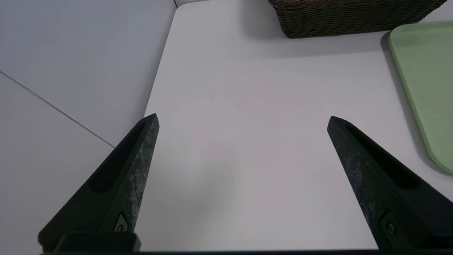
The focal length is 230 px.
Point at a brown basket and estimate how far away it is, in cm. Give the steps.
Position in the image: (310, 18)
Opposite edges: (278, 18), (422, 18)
Size in the image = 422 - 278 = 144 px
Real size ≈ 23.4 cm
Depth = focal length × real size / size in the image = 230 × 23.4 / 144 = 37.4 cm
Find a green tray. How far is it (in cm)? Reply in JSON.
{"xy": [420, 41], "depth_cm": 37.3}
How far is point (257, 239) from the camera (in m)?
0.282
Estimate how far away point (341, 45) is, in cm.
40.5
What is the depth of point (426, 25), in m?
0.377
